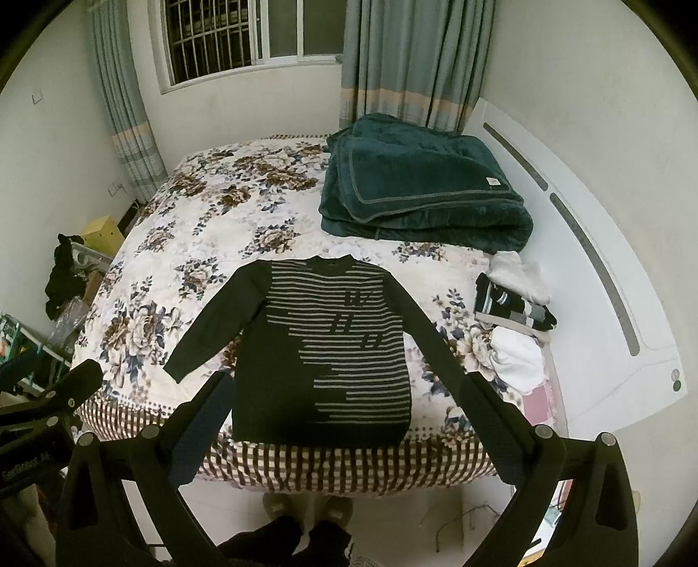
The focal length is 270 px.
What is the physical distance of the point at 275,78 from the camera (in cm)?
116.2

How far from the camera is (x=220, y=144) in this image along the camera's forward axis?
1.477m

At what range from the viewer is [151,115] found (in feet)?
3.881

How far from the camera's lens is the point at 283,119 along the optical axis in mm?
1383

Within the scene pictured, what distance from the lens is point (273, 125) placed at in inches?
55.64

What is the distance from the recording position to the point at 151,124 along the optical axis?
48.86 inches

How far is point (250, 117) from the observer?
135.0 cm

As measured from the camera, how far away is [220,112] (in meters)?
1.288

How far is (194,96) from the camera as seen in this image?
3.806 feet
